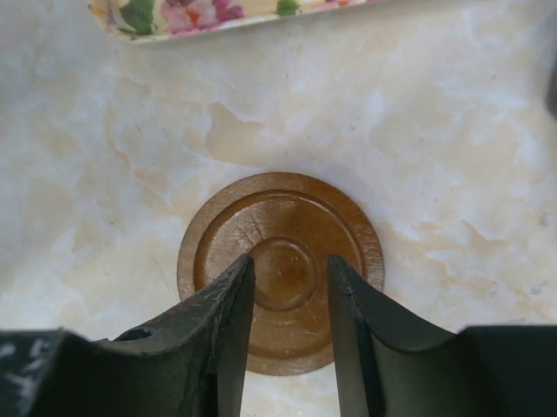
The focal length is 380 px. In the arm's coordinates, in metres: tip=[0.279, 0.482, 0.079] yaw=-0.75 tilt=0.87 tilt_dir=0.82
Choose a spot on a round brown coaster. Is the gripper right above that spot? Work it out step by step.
Round brown coaster: pixel (278, 216)
Where the gripper would land: (294, 248)
Error right in the picture ≈ -0.009 m
Error up in the picture ≈ 0.017 m
Picture right, in the arm's axes = (cos(yaw), sin(yaw)) = (cos(-0.75), sin(-0.75)) = (0.732, -0.682)
Picture up, in the arm's axes = (-sin(yaw), cos(yaw)) = (0.682, 0.732)
Move = error right × picture right + error up × picture up = -0.009 × (0.732, -0.682) + 0.017 × (0.682, 0.732) = (0.005, 0.019) m
Goal = tip + move = (0.279, 0.482) + (0.005, 0.019) = (0.284, 0.501) m
Distance to move = √(0.005² + 0.019²) = 0.01965 m
Lined up (within 0.02 m)? 0.01965 < 0.02, so yes
